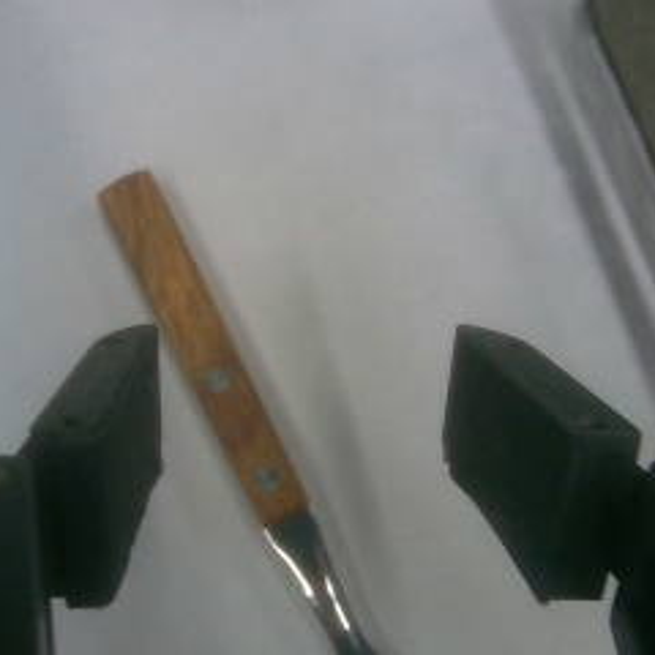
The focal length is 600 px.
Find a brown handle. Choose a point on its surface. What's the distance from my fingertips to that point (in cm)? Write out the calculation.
Where the fingertips would meet: at (297, 362), depth ≈ 11.2 cm
Brown handle: at (132, 200), depth ≈ 15.9 cm
Ahead = object depth - fingertip depth = 15.9 - 11.2 = 4.7 cm
Right of the fingertips ≈ -4.0 cm
Down from the fingertips ≈ -4.0 cm
Total distance = sqrt(ahead^2 + right^2 + down^2) = sqrt(4.7^2 + (-4.0)^2 + (-4.0)^2) = 7.4 cm
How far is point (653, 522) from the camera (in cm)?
6.2
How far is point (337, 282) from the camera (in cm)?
16.4
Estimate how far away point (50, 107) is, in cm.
17.3
